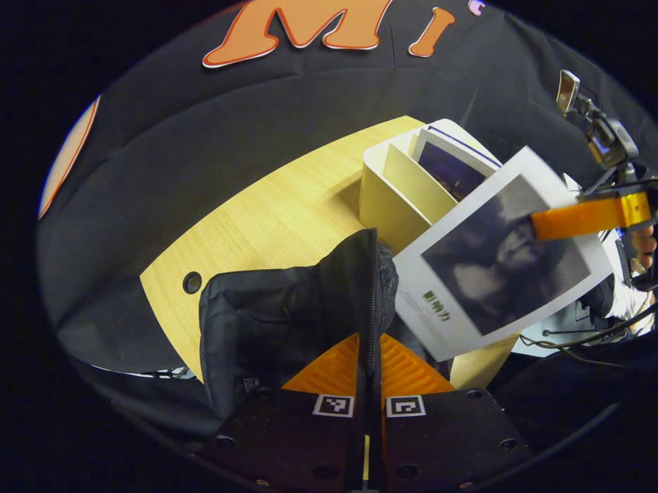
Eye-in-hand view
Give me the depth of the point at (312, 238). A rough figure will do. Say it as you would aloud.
forty-eight centimetres
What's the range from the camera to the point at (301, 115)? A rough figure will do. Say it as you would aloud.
forty-four centimetres
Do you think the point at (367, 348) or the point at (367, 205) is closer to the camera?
the point at (367, 348)
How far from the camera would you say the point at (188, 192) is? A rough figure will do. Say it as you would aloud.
forty-one centimetres
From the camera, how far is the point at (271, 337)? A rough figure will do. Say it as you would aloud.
thirty-one centimetres
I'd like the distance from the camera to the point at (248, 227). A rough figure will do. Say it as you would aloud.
fifty-one centimetres
